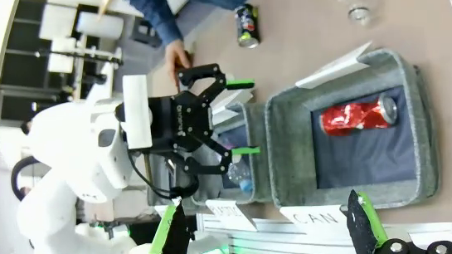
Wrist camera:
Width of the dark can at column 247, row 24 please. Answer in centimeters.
5.6 centimeters
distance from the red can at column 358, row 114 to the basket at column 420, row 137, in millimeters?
132 millimeters
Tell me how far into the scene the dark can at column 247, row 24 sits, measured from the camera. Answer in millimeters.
743 millimeters
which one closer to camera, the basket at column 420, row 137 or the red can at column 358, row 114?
the basket
